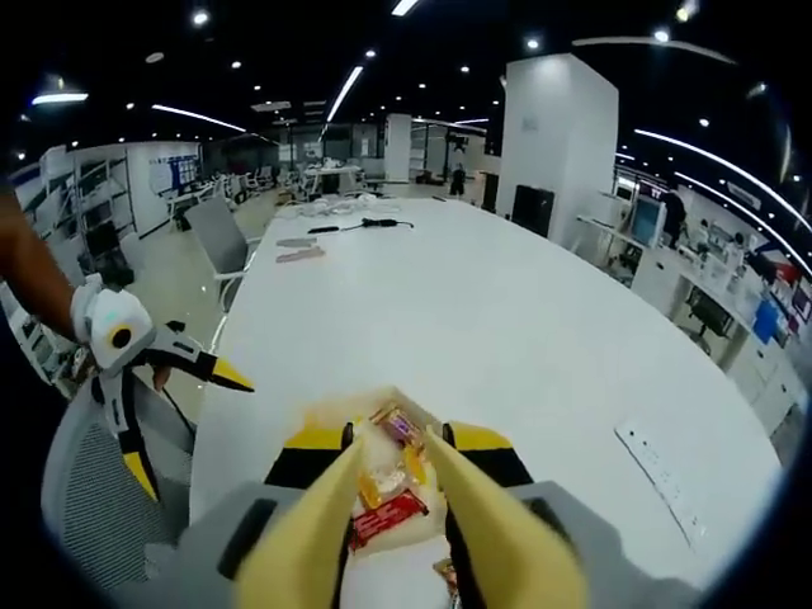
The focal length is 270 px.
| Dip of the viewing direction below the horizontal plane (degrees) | 33 degrees |
